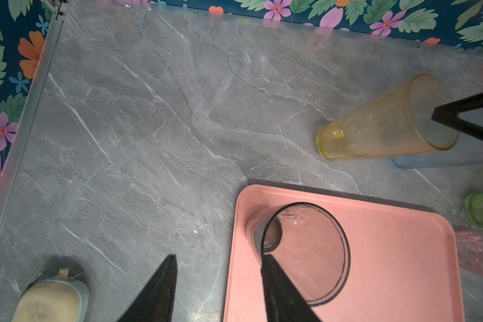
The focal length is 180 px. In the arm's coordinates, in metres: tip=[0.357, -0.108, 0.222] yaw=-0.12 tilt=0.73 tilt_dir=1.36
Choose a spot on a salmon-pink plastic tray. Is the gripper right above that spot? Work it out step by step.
Salmon-pink plastic tray: pixel (402, 284)
Spot straight below the gripper: (213, 229)
Offset right in the picture ≈ 0.310 m
Offset up in the picture ≈ -0.082 m
Picture right, in the arm's axes = (cos(yaw), sin(yaw)) = (cos(-0.12), sin(-0.12)) = (0.993, -0.120)
Picture up, in the arm's axes = (-sin(yaw), cos(yaw)) = (0.120, 0.993)
Move = offset right × picture right + offset up × picture up = 0.310 × (0.993, -0.120) + (-0.082) × (0.120, 0.993) = (0.298, -0.119) m
Goal = tip + move = (0.357, -0.108) + (0.298, -0.119) = (0.655, -0.227) m
Length of the move = √(0.298² + (-0.119)²) = 0.321 m
Lined up (within 0.02 m)? 0.321 ≥ 0.02, so no
